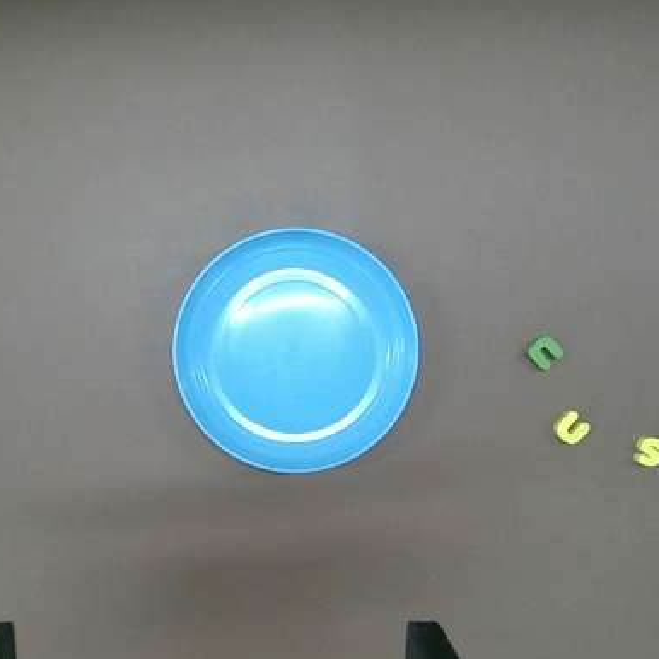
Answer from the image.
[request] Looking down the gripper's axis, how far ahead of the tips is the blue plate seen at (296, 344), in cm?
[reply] 39.3 cm or so.
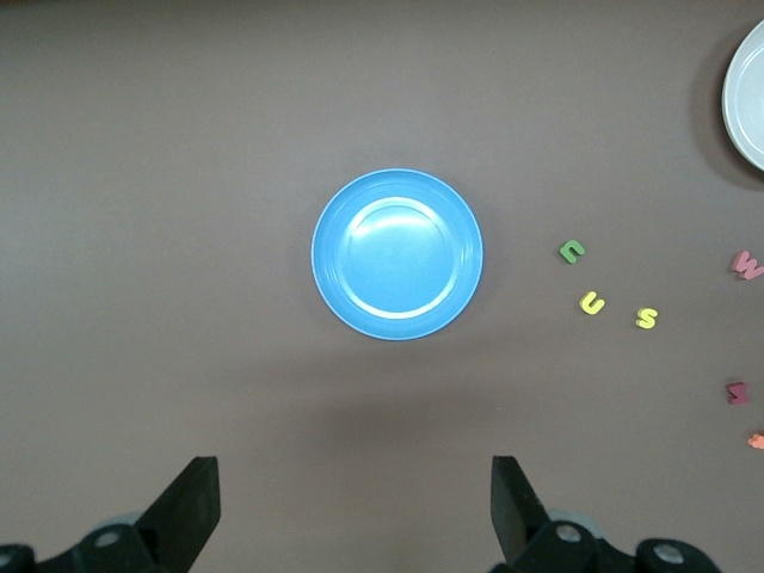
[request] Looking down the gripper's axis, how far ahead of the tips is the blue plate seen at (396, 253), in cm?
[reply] 39.4 cm or so.
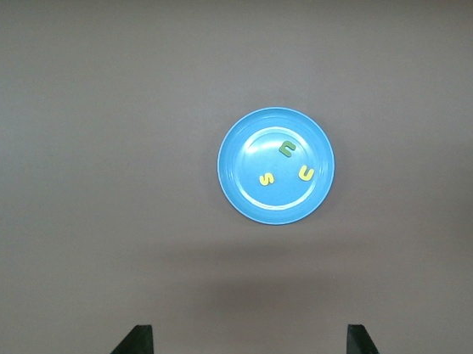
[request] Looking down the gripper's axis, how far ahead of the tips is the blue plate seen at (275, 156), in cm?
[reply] 42.0 cm or so.
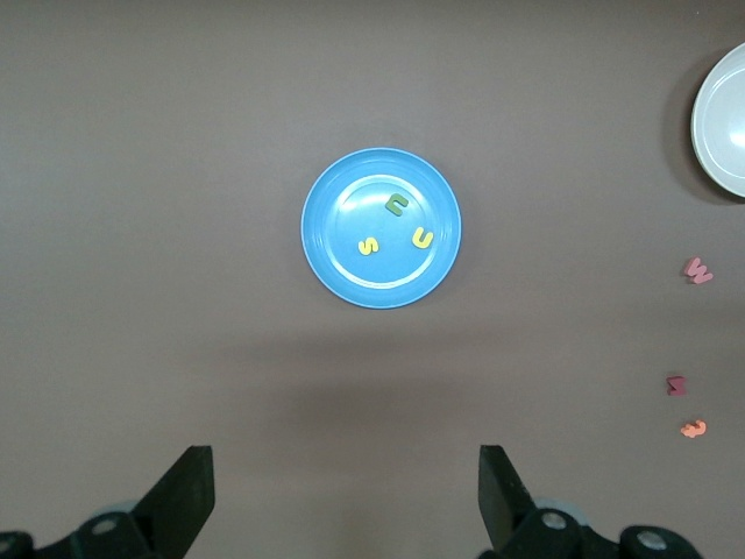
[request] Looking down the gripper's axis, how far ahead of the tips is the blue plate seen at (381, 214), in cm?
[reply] 42.0 cm or so.
